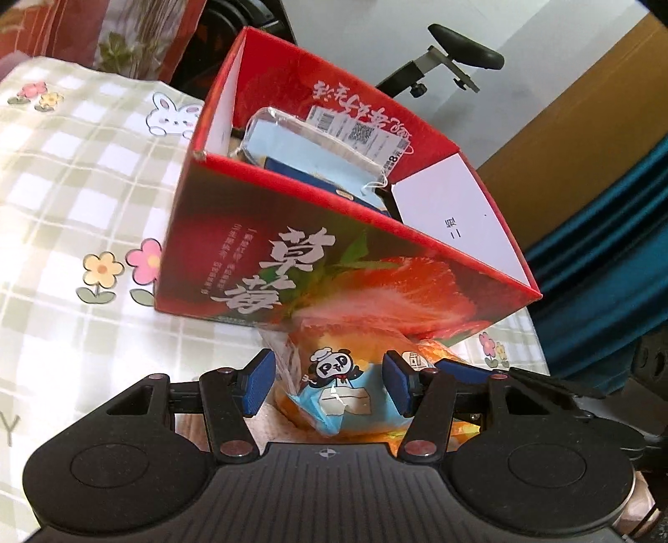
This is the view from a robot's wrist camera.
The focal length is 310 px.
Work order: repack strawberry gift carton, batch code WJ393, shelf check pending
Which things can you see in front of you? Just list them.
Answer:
Red strawberry box, panda snack packet, checked tablecloth, blue-green curtain, black gripper
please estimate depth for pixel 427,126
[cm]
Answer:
33.3 cm
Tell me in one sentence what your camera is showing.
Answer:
A black gripper with blue pads is at a small panda-printed packet beside an open red strawberry box on a checked tablecloth.
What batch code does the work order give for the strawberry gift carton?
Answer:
WJ393
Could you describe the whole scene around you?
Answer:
An open red box with strawberry pictures sits on a pale checked tablecloth decorated with flowers and a white rabbit, with a few items inside it. In front of it, a plastic packet printed with a panda in a chef's hat is between the blue pads of your black gripper. A blue-green curtain hangs on the right, and a black seat on a post shows against the pale background.
